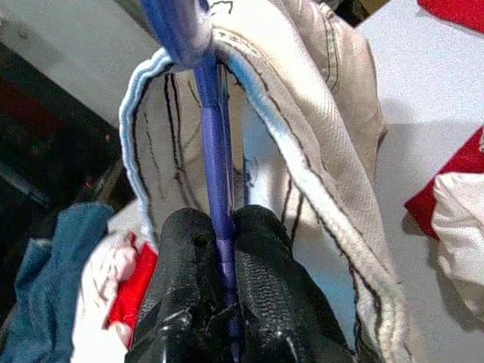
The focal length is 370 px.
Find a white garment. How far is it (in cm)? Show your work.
Pixel: (458, 192)
Edge pixels: (458, 173), (458, 291)
Size in the image = 291 − 173 = 118 px
Actual size ≈ 8.4 cm
Distance from the camera = focal length × actual size ÷ size in the image = 370 × 8.4 ÷ 118 = 26.3 cm
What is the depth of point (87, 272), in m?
0.657
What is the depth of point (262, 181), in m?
0.137
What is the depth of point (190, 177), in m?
0.140
